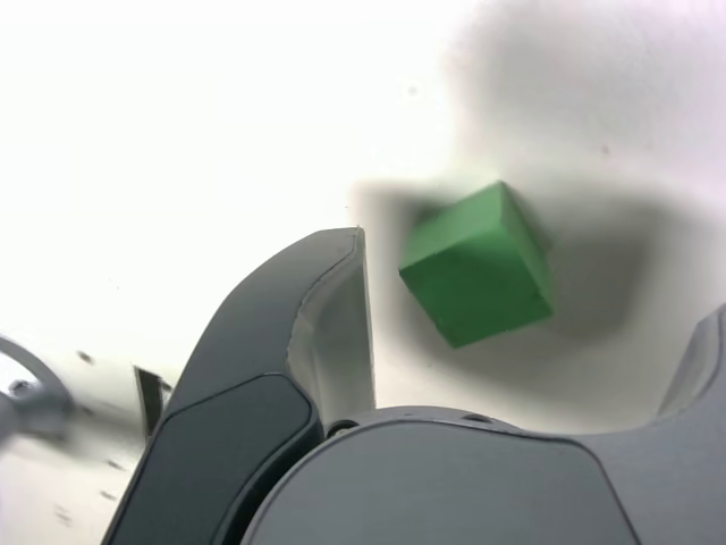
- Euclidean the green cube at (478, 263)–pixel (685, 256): 0.086 metres
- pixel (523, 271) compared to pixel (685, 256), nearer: pixel (523, 271)
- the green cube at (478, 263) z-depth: 0.147 metres
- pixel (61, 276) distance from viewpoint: 0.271 metres
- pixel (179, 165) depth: 0.205 metres
